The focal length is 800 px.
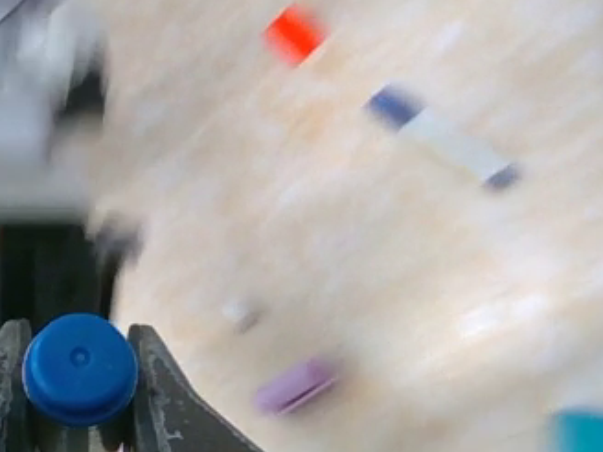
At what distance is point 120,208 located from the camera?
0.609m

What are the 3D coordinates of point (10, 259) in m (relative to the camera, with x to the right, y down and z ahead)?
(-0.093, 0.011, 0.244)

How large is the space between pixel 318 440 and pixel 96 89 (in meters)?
0.273

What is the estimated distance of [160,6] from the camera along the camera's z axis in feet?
2.313

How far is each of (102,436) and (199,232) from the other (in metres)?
0.444

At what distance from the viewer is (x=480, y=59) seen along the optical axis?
49.7cm

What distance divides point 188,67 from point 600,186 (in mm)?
336

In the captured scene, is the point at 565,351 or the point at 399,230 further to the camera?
the point at 399,230

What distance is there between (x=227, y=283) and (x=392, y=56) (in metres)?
0.179

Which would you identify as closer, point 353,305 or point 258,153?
point 353,305

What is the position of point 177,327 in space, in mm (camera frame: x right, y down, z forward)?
(-83, 68, 524)

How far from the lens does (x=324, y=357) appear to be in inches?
18.05

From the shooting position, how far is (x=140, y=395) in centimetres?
10.6

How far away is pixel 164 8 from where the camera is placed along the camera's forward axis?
0.698 m

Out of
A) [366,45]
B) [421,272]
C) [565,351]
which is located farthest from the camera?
[366,45]

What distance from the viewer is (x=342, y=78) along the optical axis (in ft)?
1.794

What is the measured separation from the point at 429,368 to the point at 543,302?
62 mm

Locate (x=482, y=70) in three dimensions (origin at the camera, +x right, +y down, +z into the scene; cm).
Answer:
(9.9, -8.9, 49.2)

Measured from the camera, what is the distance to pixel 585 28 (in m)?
0.471

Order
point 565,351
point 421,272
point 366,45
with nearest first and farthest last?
point 565,351, point 421,272, point 366,45

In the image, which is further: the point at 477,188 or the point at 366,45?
the point at 366,45

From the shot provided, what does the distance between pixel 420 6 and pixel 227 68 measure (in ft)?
0.499

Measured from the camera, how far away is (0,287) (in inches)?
9.59
